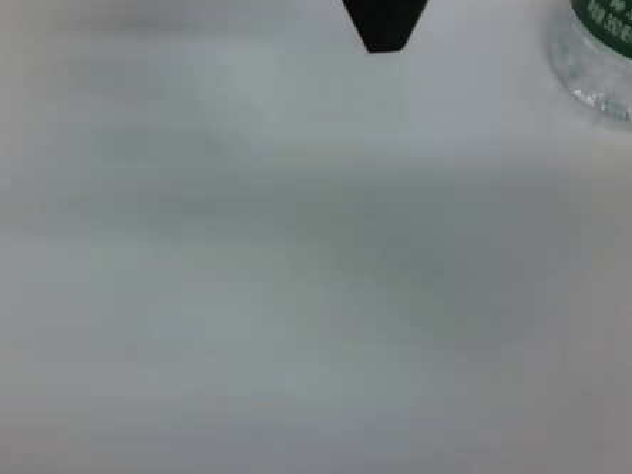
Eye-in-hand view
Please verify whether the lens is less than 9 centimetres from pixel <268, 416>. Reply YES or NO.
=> NO
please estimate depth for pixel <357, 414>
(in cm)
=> about 22.2 centimetres
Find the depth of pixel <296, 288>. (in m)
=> about 0.242 metres
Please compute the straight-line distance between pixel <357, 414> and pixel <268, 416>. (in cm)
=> about 2.3 centimetres
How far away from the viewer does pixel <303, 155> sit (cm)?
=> about 27.1 centimetres
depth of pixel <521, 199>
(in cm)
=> about 27.0 centimetres
